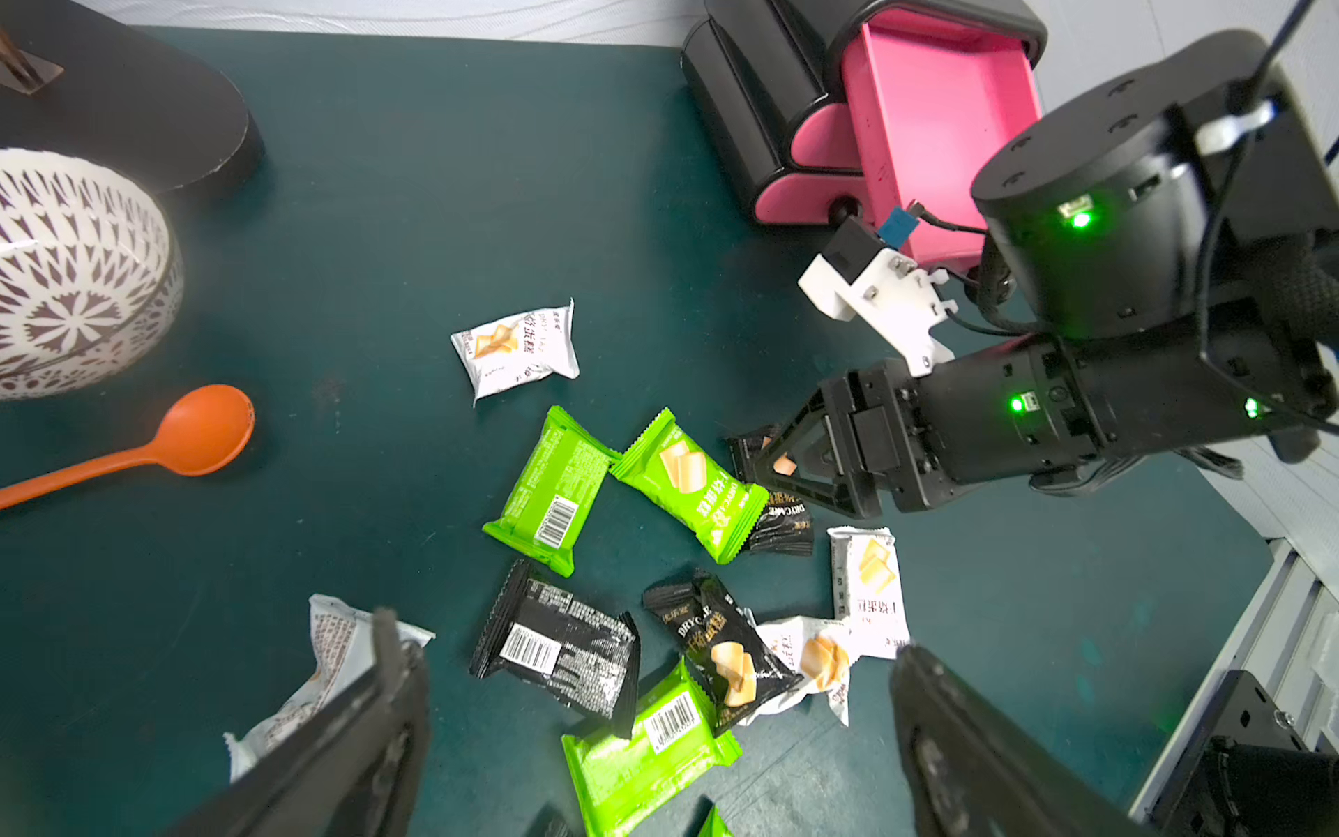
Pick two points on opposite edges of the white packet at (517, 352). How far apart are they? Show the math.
Physical size ≈ 6.4 cm
Opposite edges: (465, 367), (570, 339)
Size in pixels = √((570 − 465)² + (367 − 339)²) = 109 px
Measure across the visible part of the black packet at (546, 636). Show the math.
Physical size ≈ 7.9 cm
Opposite edges: (489, 613), (638, 675)
Size in pixels = √((638 − 489)² + (675 − 613)²) = 161 px
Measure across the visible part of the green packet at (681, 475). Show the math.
Physical size ≈ 8.7 cm
Opposite edges: (637, 439), (749, 532)
Size in pixels = √((749 − 637)² + (532 − 439)²) = 146 px
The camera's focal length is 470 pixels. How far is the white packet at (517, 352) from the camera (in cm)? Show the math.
Depth = focal length × physical size ÷ size in pixels = 470 × 6.4 ÷ 109 = 27.6 cm
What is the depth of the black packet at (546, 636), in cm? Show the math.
Depth = focal length × physical size ÷ size in pixels = 470 × 7.9 ÷ 161 = 23.1 cm
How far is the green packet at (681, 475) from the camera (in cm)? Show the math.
Depth = focal length × physical size ÷ size in pixels = 470 × 8.7 ÷ 146 = 28.0 cm
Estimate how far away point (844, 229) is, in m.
0.254
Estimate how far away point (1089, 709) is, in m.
0.324
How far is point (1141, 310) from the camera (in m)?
0.142
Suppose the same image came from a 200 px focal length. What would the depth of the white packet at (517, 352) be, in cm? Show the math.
Depth = focal length × physical size ÷ size in pixels = 200 × 6.4 ÷ 109 = 11.7 cm
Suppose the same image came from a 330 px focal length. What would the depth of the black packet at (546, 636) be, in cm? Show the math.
Depth = focal length × physical size ÷ size in pixels = 330 × 7.9 ÷ 161 = 16.2 cm
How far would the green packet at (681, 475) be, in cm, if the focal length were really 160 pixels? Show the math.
Depth = focal length × physical size ÷ size in pixels = 160 × 8.7 ÷ 146 = 9.5 cm
